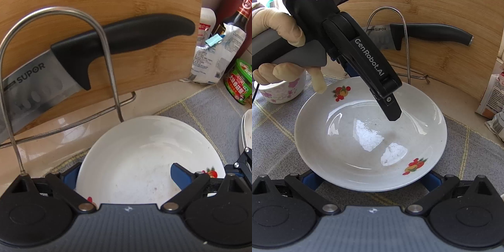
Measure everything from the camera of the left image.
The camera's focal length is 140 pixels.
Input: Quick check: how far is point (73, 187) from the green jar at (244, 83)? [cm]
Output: ~37.8 cm.
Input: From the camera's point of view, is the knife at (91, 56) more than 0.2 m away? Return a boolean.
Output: False
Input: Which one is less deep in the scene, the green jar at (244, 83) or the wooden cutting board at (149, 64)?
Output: The wooden cutting board.
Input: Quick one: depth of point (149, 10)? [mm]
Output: ~97 mm.
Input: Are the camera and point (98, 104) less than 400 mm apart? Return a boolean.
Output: True
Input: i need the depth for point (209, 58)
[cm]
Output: ~21.6 cm.
